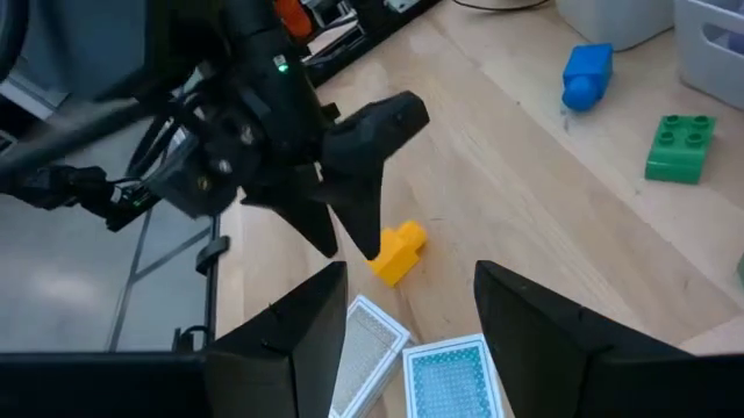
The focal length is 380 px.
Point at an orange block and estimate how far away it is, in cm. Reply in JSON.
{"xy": [401, 242], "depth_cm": 33.0}
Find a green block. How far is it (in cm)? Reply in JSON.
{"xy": [675, 161], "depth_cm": 26.5}
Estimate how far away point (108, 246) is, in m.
2.765
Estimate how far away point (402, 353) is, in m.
0.286
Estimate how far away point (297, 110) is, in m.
0.211
